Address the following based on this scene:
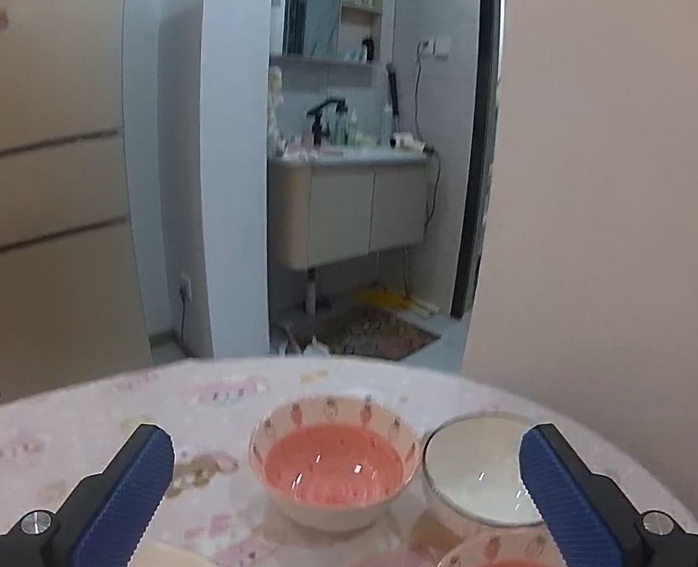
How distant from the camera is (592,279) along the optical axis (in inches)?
19.40

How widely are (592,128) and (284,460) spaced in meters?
0.48

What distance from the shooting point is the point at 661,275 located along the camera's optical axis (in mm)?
422

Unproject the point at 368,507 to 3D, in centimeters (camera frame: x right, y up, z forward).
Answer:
(1.2, -13.4, 24.7)

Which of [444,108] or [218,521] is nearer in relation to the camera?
[218,521]

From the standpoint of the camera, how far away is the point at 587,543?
0.07m

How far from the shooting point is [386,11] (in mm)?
1995

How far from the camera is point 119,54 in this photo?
95.5 cm

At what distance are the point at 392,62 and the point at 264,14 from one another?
3.528 feet

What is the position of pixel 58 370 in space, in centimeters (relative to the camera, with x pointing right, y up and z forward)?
(-84.5, -24.5, 109.4)

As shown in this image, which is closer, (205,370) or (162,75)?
(205,370)

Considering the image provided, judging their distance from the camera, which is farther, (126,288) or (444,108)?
(444,108)

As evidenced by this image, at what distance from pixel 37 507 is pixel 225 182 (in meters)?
1.22

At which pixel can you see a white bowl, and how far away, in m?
(483, 481), 0.309 m

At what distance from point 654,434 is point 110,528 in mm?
591

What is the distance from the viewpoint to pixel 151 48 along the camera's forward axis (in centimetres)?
142.7

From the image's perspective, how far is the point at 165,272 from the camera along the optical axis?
1785 millimetres

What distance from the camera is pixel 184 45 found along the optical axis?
125.5cm
